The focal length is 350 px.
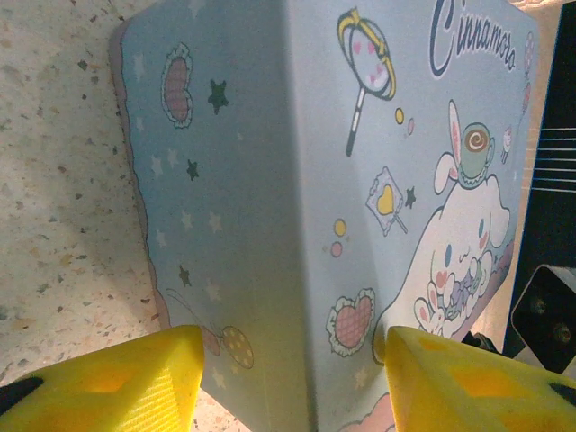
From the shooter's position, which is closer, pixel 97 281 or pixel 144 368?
pixel 144 368

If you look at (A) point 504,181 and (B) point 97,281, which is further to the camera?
(A) point 504,181

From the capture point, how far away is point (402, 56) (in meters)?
0.08

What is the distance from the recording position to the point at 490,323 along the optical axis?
521mm

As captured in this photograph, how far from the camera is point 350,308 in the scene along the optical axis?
0.253 feet

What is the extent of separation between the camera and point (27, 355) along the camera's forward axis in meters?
0.10

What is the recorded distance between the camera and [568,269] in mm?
173

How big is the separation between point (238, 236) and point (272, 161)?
20 mm

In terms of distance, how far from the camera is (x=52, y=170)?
9.7 centimetres

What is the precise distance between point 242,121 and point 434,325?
93mm

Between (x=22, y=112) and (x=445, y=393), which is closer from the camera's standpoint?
(x=445, y=393)

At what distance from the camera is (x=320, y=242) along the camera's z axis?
0.220 feet

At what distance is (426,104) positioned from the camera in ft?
0.29

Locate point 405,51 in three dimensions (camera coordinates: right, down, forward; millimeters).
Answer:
(26, -37, 78)

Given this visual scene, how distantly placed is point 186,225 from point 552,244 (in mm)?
733

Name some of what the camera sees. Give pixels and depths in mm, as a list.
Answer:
- tin [270,179]: 65 mm

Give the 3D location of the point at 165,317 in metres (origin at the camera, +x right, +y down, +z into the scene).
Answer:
(-0.042, 0.035, 0.120)
